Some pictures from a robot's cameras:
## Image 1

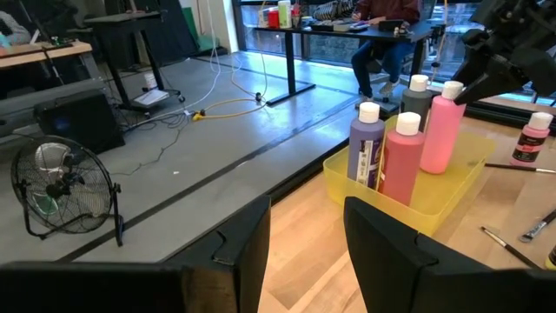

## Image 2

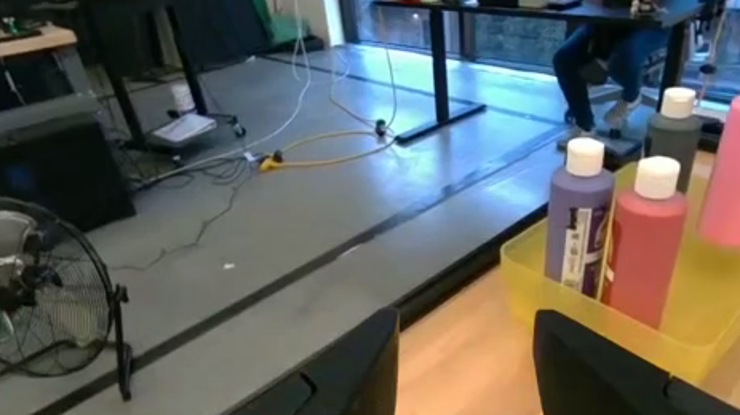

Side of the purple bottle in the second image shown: right.
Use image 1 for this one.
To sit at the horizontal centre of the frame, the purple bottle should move left.
